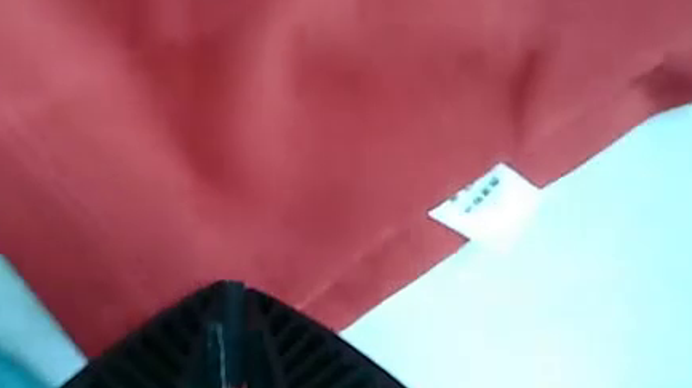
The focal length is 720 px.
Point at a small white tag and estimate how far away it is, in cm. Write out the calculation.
Pixel: (486, 203)
Opposite edges: (465, 236), (510, 168)
Apparent span = sqrt((510 - 465)^2 + (236 - 168)^2) = 82 px
Real span: about 1.5 cm
Distance = focal length * real span / apparent span = 720 * 1.5 / 82 = 13.2 cm
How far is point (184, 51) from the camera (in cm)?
12.5
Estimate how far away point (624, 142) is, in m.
0.130
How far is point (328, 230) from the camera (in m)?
0.138
